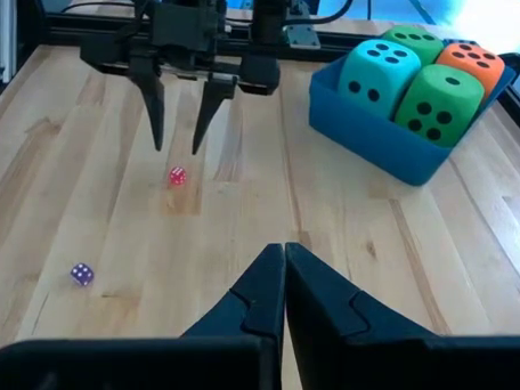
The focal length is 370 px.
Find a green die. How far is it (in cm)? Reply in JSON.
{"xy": [441, 100], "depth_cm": 42.6}
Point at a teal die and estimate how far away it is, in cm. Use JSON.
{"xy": [380, 67], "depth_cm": 44.7}
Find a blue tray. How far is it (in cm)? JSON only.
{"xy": [383, 141], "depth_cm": 42.6}
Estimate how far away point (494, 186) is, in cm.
44.7
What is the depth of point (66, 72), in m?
0.532
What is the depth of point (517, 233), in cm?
39.9
